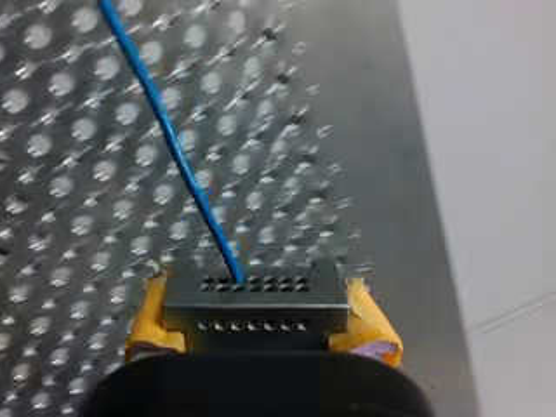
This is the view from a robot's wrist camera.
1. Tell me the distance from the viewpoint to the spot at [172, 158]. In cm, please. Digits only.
23.7
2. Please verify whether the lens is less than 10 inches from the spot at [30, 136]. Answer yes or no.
Yes.
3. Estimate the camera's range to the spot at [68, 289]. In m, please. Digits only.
0.244
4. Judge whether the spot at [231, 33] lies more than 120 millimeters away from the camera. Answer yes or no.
Yes.
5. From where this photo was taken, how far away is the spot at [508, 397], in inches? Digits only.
13.9
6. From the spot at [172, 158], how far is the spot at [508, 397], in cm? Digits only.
27.3
